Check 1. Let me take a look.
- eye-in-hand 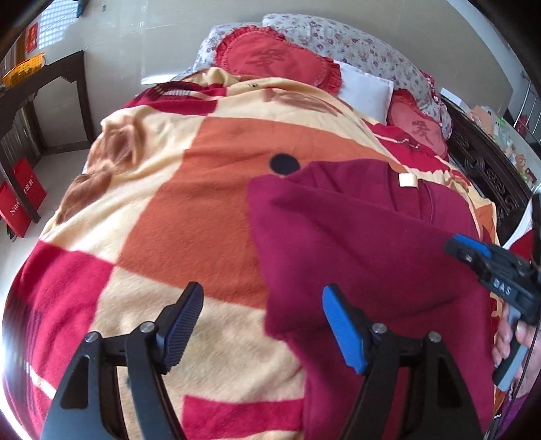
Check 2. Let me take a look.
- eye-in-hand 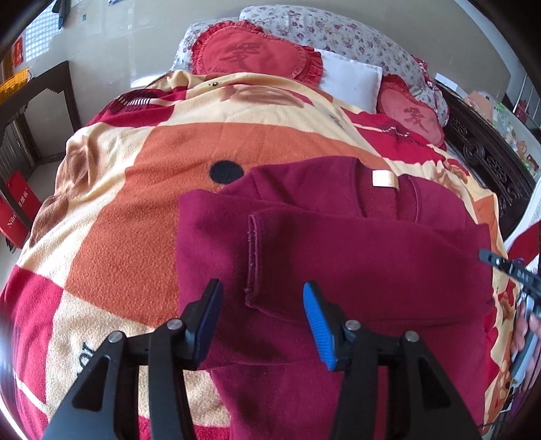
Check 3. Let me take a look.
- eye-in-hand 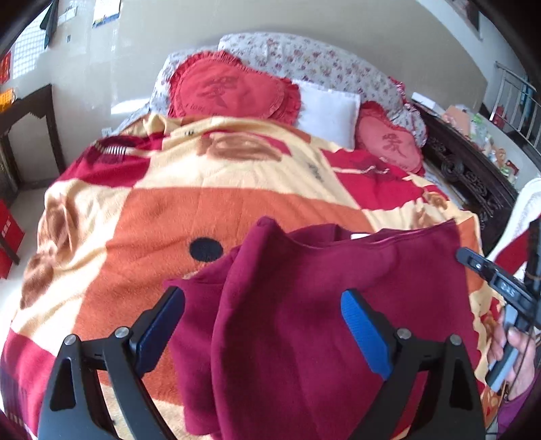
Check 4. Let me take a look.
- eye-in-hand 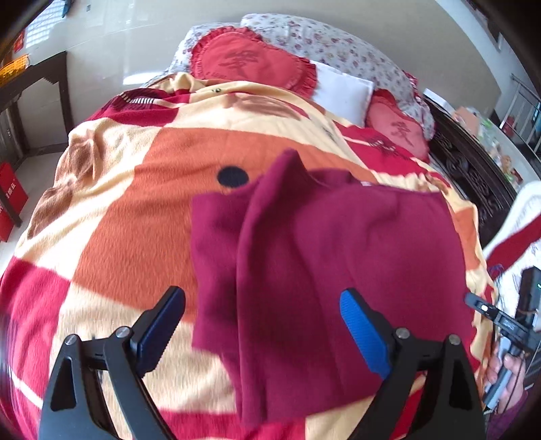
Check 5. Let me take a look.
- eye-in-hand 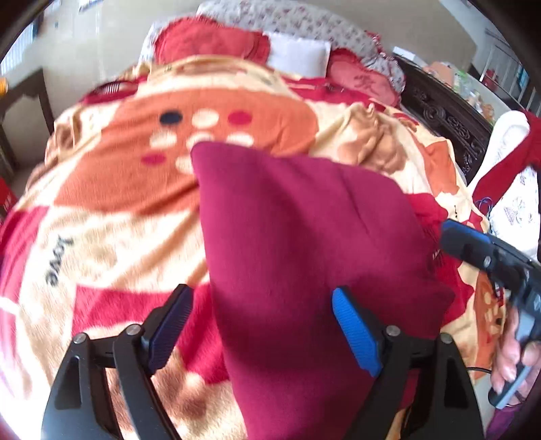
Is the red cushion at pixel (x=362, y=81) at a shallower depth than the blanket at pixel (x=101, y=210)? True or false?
False.
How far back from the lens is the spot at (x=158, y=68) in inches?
Roughly 13.7 inches.
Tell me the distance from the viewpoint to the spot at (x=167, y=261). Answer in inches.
Roughly 6.9 inches.
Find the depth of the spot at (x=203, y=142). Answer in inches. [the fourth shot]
Roughly 9.3 inches.
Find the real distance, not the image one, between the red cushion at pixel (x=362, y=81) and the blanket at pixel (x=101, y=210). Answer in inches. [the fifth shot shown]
Roughly 39.3 inches.
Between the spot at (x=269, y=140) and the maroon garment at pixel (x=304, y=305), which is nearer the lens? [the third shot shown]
The maroon garment at pixel (x=304, y=305).
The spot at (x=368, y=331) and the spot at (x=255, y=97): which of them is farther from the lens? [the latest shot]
The spot at (x=255, y=97).
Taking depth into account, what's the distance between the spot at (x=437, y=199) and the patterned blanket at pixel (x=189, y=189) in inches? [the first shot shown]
Roughly 13.5 inches.
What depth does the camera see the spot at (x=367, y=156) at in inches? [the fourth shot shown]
Roughly 13.3 inches.
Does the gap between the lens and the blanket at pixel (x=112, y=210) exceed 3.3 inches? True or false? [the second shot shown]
True.
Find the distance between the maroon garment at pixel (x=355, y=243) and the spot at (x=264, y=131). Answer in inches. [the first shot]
Roughly 6.9 inches.
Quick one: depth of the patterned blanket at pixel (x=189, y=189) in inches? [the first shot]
Roughly 7.5 inches.
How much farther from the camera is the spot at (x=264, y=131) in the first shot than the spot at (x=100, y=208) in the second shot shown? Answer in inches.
3.0 inches.
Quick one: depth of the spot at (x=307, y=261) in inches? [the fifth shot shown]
Roughly 5.1 inches.
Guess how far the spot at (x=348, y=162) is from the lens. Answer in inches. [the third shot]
Roughly 16.3 inches.
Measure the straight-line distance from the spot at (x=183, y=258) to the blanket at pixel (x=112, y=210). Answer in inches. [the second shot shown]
Roughly 4.0 inches.
